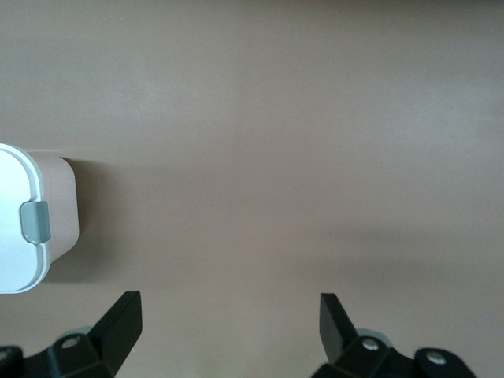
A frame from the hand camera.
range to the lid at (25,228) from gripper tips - 42.3 centimeters
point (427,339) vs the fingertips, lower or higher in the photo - lower
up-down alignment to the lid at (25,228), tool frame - 2.8 centimeters down
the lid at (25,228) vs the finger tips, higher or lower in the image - higher
